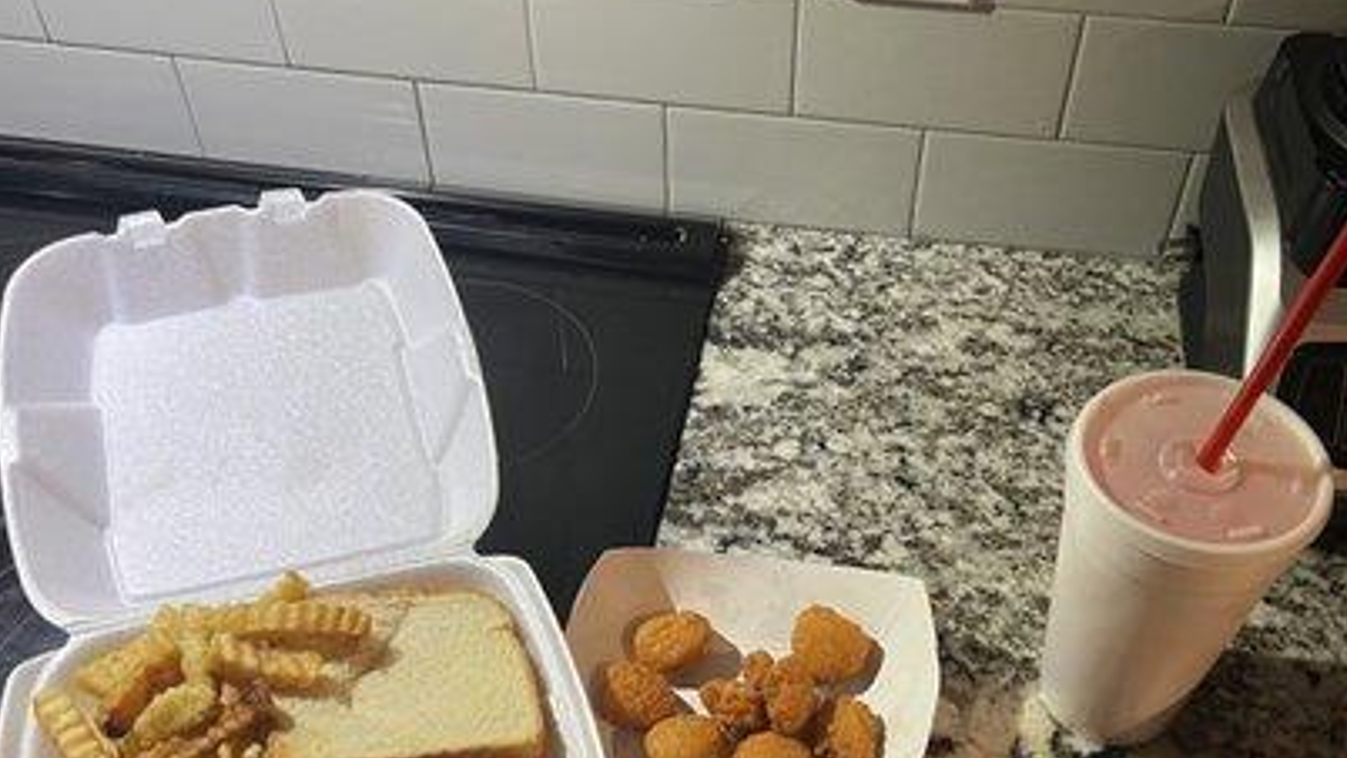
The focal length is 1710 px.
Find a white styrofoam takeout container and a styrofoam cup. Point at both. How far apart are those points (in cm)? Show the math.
White styrofoam takeout container: pixel (229, 494), depth ≈ 74.9 cm
Styrofoam cup: pixel (1154, 585), depth ≈ 61.1 cm
Gap across the image ≈ 37.3 cm
Depth gap = 74.9 - 61.1 = 13.8 cm
Distance = √(gap across the image² + depth gap²) = √(37.3² + 13.8²) = 39.8 cm
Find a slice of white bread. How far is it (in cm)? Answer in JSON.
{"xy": [420, 702], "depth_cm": 66.1}
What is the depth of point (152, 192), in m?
0.94
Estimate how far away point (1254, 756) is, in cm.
70.1
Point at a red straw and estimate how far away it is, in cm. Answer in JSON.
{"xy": [1291, 330], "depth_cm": 56.3}
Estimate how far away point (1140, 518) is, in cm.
60.2
